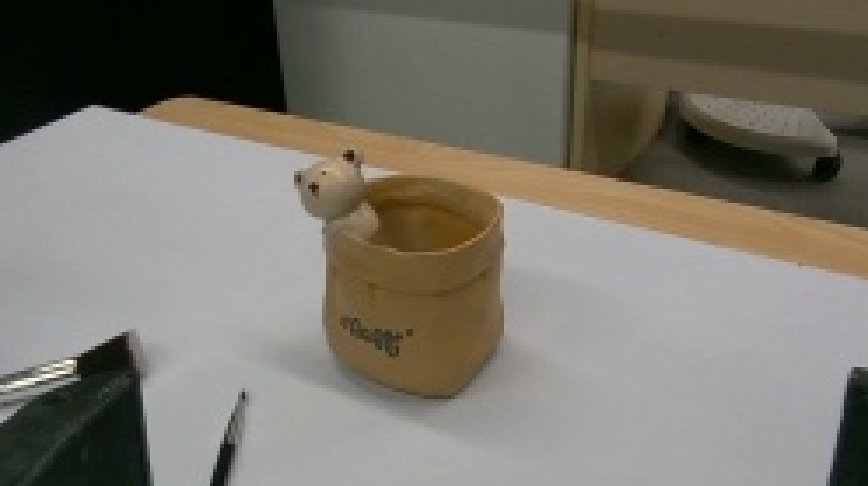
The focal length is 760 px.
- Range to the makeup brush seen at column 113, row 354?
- 36.7 cm
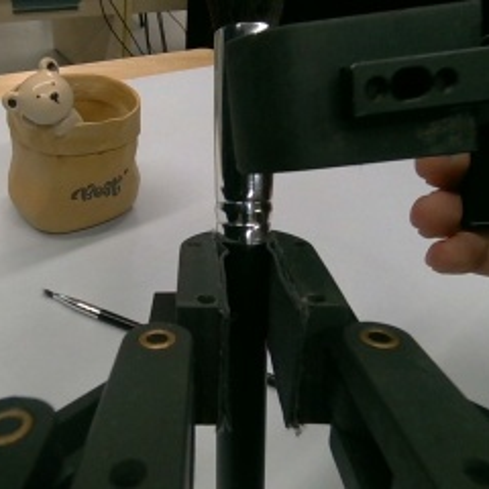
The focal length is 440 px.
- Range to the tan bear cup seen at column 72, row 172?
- 25.7 cm
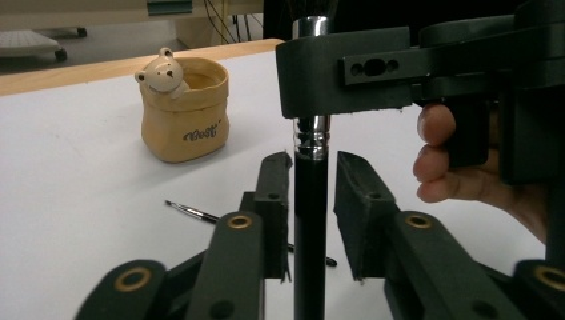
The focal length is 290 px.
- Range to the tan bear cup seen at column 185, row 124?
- 25.6 cm
